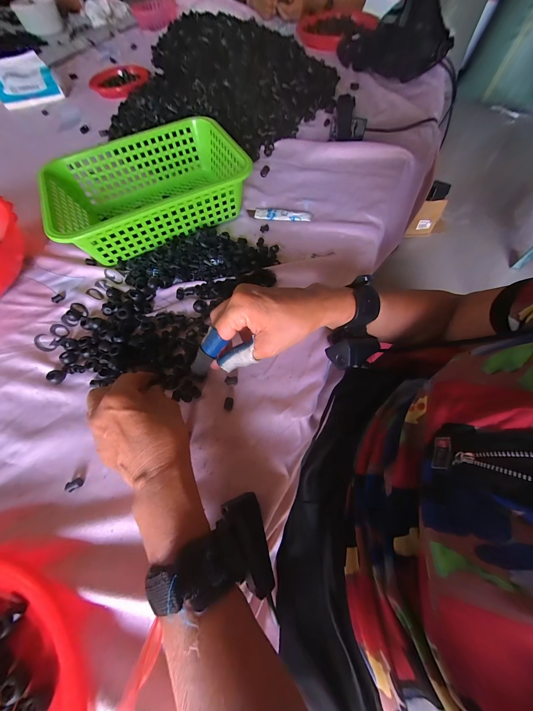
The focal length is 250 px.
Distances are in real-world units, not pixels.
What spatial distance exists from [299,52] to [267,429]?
81.9 cm

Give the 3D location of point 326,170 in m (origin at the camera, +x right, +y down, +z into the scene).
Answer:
(0.115, -0.354, 0.474)

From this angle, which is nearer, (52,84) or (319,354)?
(319,354)

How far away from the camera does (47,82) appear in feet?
2.073

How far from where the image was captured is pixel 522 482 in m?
0.146

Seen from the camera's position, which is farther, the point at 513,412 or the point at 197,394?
the point at 197,394

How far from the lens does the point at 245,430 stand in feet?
0.897

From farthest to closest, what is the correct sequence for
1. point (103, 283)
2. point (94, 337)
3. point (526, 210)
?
1. point (526, 210)
2. point (103, 283)
3. point (94, 337)

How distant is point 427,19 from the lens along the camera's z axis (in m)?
0.557

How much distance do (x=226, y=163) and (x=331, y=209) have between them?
193 millimetres

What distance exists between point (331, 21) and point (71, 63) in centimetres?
77.0

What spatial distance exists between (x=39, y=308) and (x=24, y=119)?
646mm

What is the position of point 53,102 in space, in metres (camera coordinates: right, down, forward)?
(-0.563, -0.668, 0.652)

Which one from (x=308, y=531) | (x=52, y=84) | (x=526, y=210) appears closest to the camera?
(x=308, y=531)

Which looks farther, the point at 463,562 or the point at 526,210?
the point at 526,210

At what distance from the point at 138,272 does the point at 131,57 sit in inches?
38.33

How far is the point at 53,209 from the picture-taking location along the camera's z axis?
350 millimetres

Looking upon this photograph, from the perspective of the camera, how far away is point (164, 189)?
1.534 feet

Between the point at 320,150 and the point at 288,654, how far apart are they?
0.731 meters

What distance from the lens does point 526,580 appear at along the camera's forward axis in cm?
12.6

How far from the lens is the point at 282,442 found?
26.6cm

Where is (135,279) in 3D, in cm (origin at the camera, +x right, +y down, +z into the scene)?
(-19.3, -11.2, 36.4)

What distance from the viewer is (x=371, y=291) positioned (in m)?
0.270
